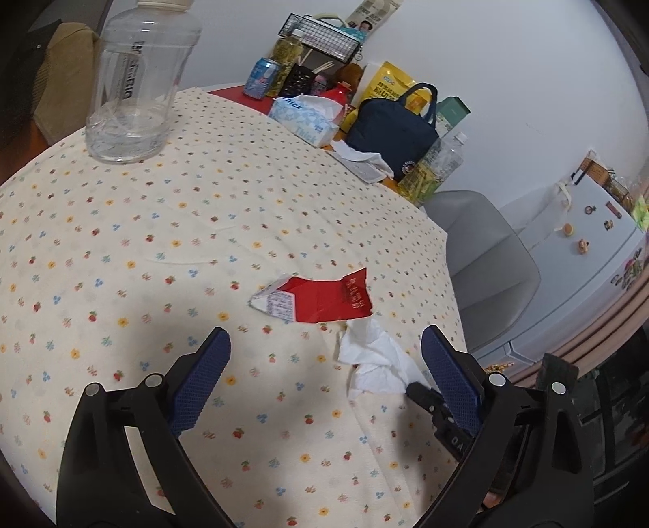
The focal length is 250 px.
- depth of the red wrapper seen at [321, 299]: 234 mm.
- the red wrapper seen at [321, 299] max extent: 101 mm.
